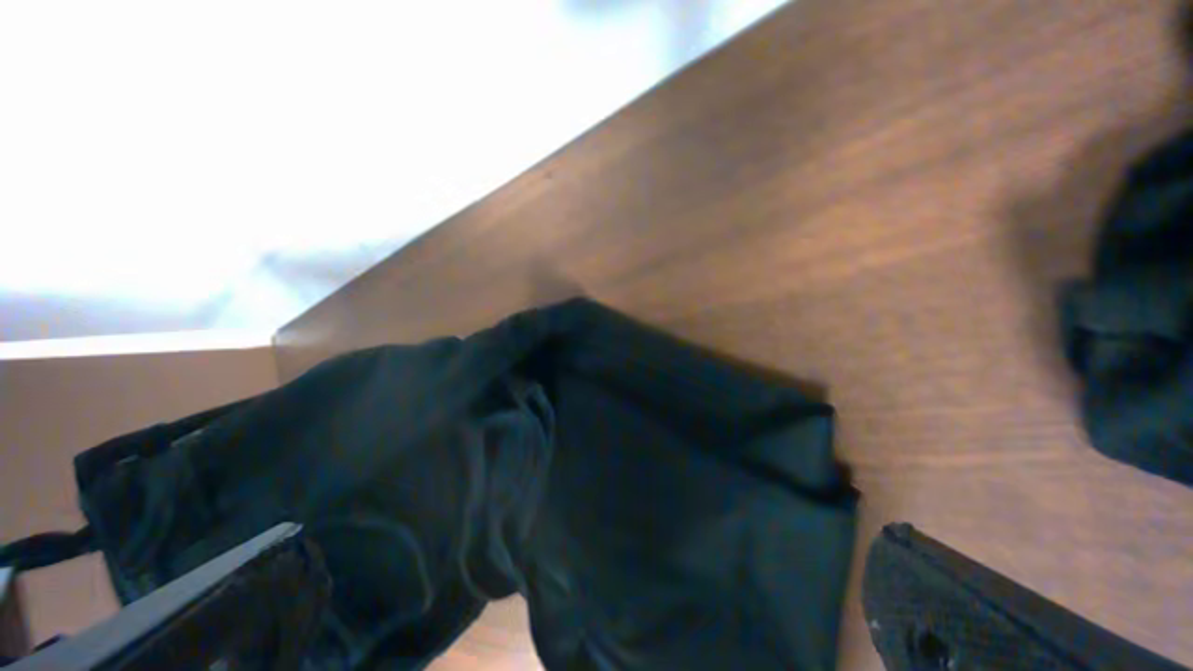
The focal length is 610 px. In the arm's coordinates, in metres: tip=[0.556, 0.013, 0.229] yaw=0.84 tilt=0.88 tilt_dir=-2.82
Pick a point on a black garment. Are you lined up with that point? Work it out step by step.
Black garment: at (1128, 308)
Where the gripper would land if lowered vertically: (994, 405)
Error right in the picture ≈ 0.046 m
Error up in the picture ≈ 0.040 m
Picture right, in the arm's axes = (cos(yaw), sin(yaw)) = (cos(0.84), sin(0.84)) = (0.667, 0.745)
Picture up, in the arm's axes = (-sin(yaw), cos(yaw)) = (-0.745, 0.667)
Move = error right * picture right + error up * picture up = 0.046 * (0.667, 0.745) + 0.040 * (-0.745, 0.667) = (0.001, 0.061) m
Target = tip + move = (0.556, 0.013) + (0.001, 0.061) = (0.557, 0.074) m
Length of the move = sqrt(0.001^2 + 0.061^2) = 0.061 m
Lined up (within 0.02 m)? 0.061 >= 0.02, so no
